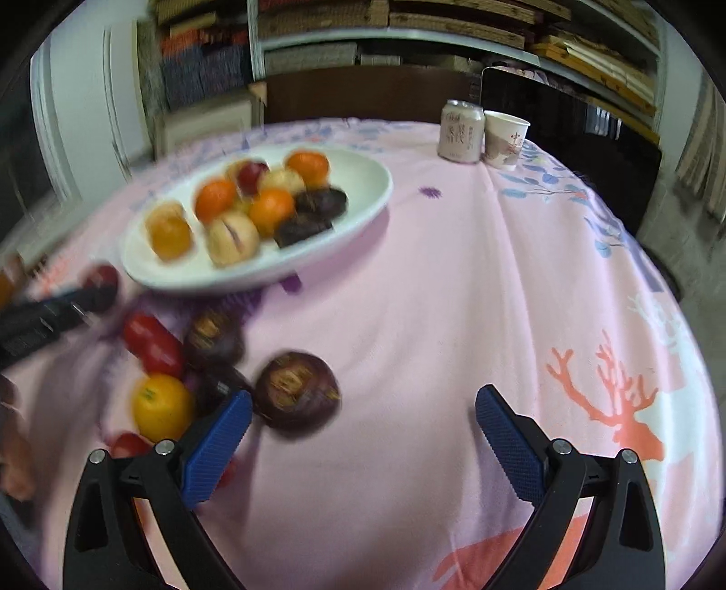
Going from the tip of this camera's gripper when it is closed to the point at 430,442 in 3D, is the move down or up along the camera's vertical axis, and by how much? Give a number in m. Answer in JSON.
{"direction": "down", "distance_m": 0.025}

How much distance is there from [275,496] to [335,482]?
0.095 feet

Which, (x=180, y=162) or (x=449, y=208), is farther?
(x=180, y=162)

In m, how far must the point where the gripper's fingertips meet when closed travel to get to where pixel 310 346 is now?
0.044

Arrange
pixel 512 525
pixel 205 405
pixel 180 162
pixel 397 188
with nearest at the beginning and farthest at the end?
pixel 512 525 → pixel 205 405 → pixel 397 188 → pixel 180 162

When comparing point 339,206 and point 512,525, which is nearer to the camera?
point 512,525

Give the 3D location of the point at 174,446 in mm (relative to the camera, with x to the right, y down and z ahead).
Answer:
(-59, 42, 64)

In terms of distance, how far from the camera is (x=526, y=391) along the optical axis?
0.121 m

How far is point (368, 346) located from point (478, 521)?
0.108 meters

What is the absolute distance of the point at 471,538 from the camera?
0.077 metres

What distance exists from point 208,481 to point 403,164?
0.374m

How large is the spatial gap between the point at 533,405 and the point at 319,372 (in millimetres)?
107

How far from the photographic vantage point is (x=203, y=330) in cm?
13.5

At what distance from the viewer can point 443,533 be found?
8.7 centimetres

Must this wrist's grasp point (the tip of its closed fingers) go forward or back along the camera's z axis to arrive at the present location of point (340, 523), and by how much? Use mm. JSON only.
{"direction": "back", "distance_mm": 35}

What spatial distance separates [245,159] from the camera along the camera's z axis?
0.933 ft

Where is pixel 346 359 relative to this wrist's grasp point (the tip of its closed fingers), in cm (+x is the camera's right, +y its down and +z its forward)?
(-1.1, -1.0, 2.0)

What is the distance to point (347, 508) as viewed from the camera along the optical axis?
9.9 cm

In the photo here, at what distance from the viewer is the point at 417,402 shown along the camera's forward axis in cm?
13.2

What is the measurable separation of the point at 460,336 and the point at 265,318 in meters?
0.118

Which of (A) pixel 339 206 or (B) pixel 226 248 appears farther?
(A) pixel 339 206

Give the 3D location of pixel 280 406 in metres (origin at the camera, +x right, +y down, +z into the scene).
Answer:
(-0.036, 0.041, 0.112)

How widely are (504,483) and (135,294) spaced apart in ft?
0.962

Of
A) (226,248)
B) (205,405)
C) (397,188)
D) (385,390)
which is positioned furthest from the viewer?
(397,188)

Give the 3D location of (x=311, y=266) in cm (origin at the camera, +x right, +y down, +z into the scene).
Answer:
(-3.8, -3.2, 19.6)

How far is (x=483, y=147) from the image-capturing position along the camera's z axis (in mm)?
362

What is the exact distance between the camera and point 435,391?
0.135m
